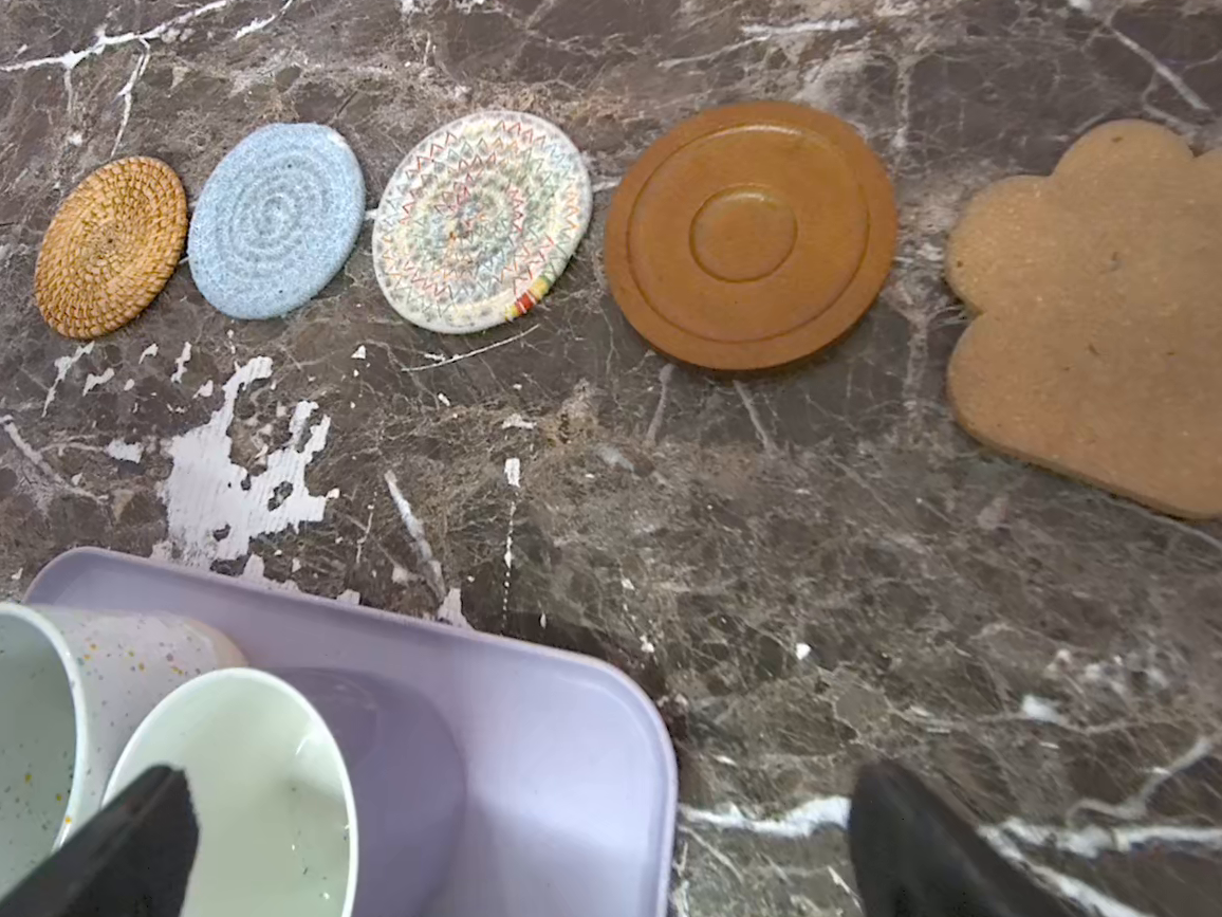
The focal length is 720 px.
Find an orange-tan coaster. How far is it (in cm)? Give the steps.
Pixel: (110, 253)
Opposite edges: (53, 328), (167, 167)
Apparent size = √((167 − 53)² + (328 − 167)²) = 197 px
Actual size ≈ 10.6 cm
Distance = focal length × actual size ÷ apparent size = 720 × 10.6 ÷ 197 = 38.7 cm
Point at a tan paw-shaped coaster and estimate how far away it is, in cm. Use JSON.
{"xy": [1160, 288], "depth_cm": 23.1}
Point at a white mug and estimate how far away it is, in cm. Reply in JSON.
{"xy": [24, 694], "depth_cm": 25.4}
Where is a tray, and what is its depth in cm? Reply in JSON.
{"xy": [547, 910], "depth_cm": 23.8}
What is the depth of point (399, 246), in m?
0.335
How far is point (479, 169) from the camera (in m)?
0.333
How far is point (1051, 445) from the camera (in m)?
0.228
